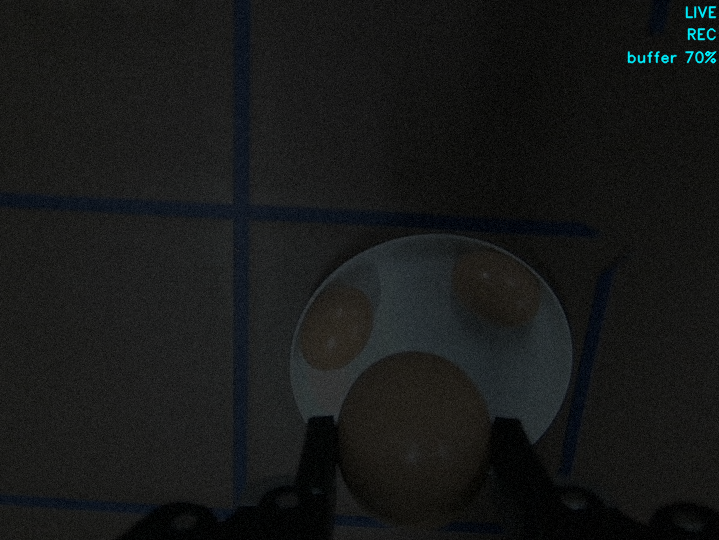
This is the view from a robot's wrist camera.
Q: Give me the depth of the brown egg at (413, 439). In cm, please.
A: 13.7cm
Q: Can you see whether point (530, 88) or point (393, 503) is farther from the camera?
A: Point (530, 88)
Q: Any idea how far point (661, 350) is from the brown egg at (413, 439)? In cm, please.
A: 27.8cm
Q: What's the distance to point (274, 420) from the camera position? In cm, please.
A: 37.0cm
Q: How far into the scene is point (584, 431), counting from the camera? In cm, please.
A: 36.9cm
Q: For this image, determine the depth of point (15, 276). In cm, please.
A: 34.4cm
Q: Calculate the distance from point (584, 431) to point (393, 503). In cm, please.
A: 27.6cm
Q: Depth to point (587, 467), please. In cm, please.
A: 37.7cm
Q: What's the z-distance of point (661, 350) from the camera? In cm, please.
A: 35.1cm
